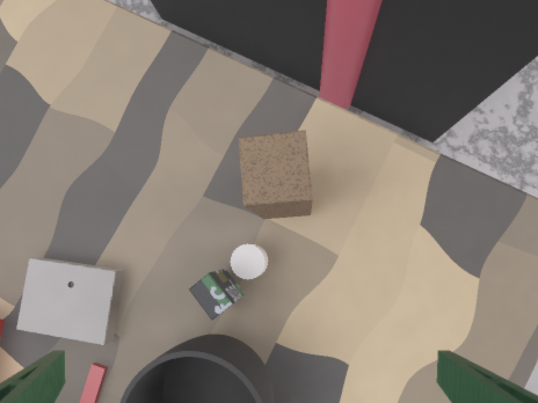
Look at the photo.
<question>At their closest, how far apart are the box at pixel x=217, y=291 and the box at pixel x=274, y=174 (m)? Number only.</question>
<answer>0.041</answer>
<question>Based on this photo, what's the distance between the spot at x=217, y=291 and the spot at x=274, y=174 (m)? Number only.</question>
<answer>0.083</answer>
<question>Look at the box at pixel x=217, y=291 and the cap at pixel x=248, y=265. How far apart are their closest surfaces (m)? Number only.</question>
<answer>0.006</answer>
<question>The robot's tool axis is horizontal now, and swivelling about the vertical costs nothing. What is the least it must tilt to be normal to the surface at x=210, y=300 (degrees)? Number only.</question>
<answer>90</answer>
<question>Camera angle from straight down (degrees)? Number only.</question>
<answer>7</answer>
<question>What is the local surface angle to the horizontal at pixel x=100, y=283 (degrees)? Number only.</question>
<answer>0</answer>
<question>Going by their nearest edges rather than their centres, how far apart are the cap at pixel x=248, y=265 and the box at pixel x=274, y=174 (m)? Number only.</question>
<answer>0.018</answer>
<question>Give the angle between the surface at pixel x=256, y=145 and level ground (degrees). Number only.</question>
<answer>0</answer>
